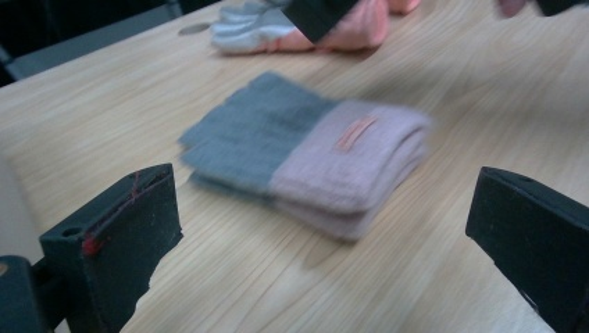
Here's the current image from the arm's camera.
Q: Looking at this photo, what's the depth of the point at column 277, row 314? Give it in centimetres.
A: 12.9 centimetres.
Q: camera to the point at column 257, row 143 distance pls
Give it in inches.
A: 7.7 inches.
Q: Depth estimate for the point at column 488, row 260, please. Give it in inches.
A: 5.2 inches.
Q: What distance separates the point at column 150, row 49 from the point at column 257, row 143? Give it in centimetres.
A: 31.7 centimetres.
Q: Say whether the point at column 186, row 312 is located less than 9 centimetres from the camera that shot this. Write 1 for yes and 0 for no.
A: 0
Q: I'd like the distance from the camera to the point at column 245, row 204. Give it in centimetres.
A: 17.9 centimetres.
